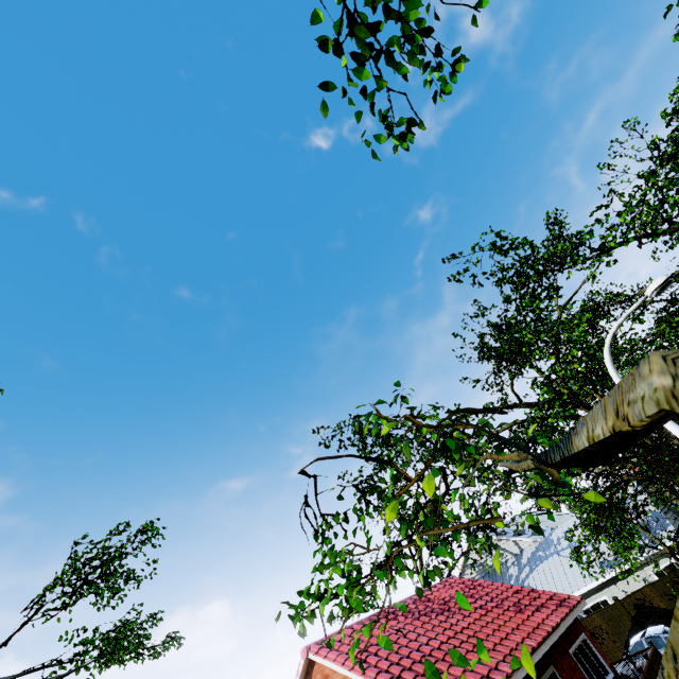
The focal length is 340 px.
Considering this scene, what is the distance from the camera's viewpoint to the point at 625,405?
2.89ft

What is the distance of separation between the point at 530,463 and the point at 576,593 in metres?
28.9

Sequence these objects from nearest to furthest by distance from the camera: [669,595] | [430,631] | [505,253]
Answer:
[505,253] < [430,631] < [669,595]

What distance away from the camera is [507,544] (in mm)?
28047

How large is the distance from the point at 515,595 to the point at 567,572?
10857mm

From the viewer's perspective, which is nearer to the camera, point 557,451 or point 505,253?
point 557,451

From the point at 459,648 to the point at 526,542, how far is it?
19.8 meters

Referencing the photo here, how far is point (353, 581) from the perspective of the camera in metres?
3.32

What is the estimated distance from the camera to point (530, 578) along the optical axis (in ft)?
81.9

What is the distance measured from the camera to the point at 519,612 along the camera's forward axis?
14102 millimetres

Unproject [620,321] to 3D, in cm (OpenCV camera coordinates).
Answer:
(664, -41, 804)

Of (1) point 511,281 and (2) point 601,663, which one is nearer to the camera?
(1) point 511,281

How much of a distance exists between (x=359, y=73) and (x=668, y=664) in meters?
3.28

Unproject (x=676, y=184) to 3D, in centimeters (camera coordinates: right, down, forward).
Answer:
(618, -285, 623)

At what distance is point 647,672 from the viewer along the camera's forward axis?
1172 centimetres

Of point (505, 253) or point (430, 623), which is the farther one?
point (430, 623)

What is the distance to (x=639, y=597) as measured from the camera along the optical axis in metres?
18.6

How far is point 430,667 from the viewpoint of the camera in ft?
6.71

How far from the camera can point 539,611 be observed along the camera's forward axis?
46.2ft

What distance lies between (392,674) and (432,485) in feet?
42.5

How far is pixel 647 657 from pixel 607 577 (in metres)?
10.3

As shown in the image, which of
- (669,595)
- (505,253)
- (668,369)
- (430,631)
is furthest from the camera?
(669,595)

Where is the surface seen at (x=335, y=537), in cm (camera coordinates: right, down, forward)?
(-6, 300, 515)
